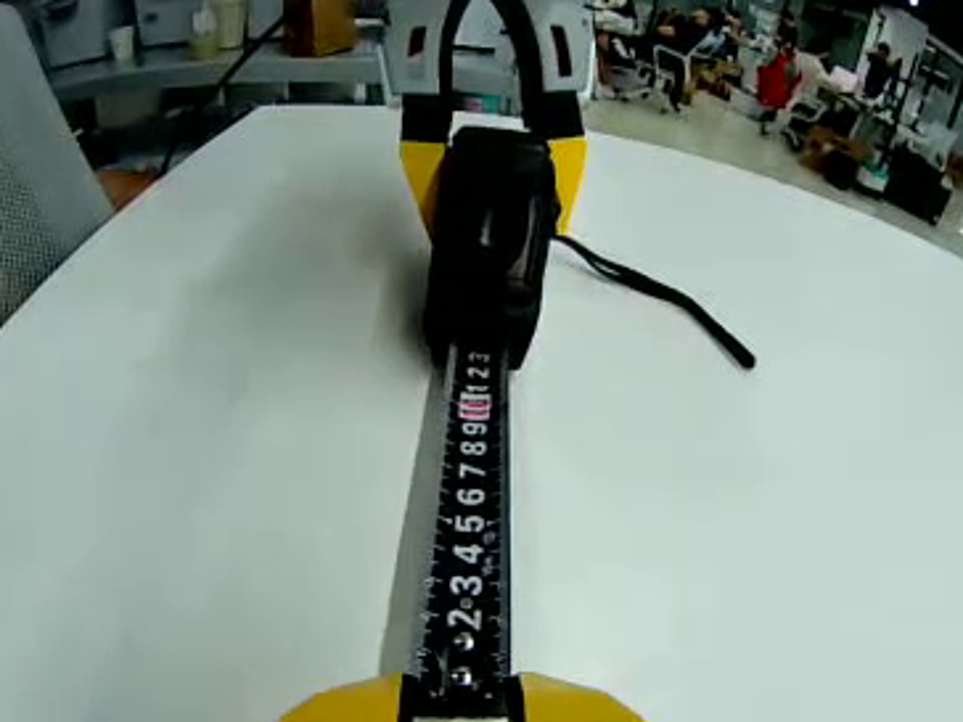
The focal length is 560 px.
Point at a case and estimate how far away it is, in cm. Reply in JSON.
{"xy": [488, 252], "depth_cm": 19.9}
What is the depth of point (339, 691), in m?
0.091
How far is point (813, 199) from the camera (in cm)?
52.3
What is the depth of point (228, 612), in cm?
15.0
